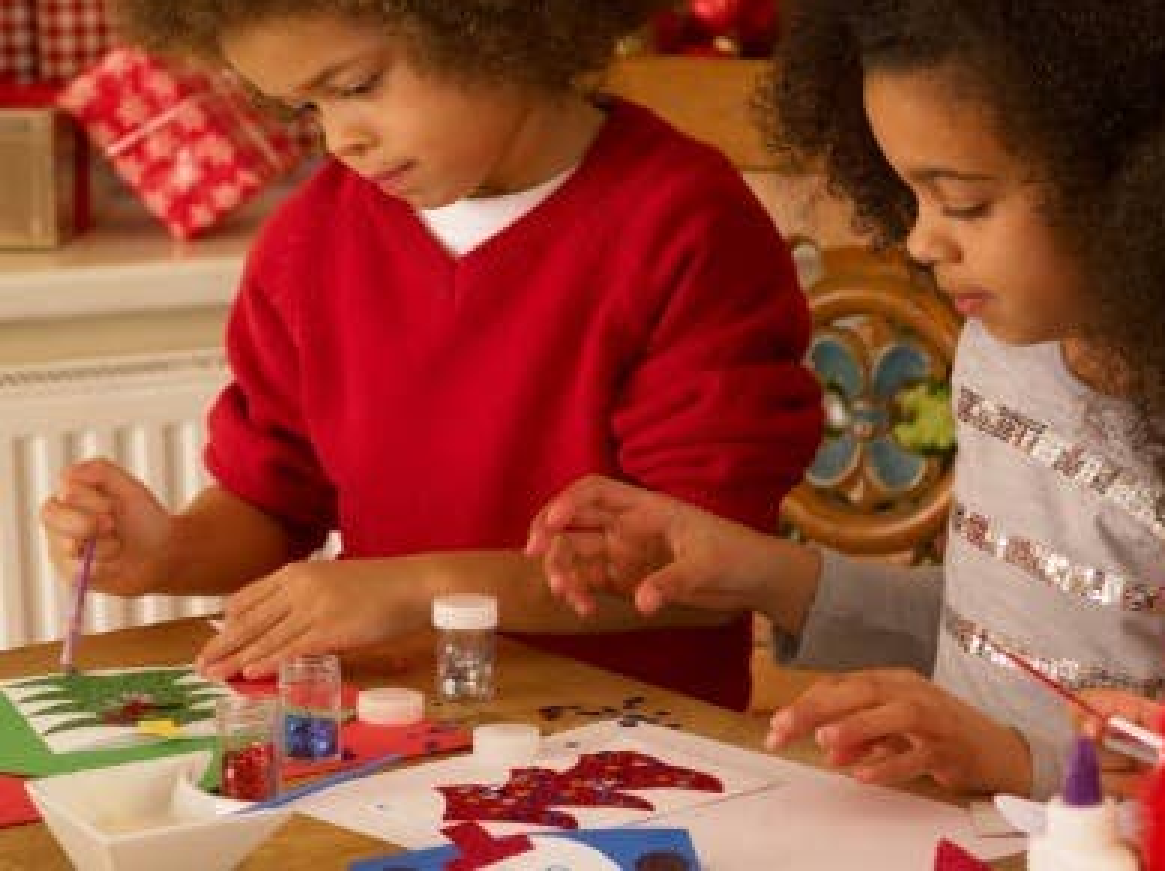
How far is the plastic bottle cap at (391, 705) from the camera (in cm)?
249.7
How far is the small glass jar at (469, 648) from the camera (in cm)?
255.6
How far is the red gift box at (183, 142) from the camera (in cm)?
376.4
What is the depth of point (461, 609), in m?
2.540
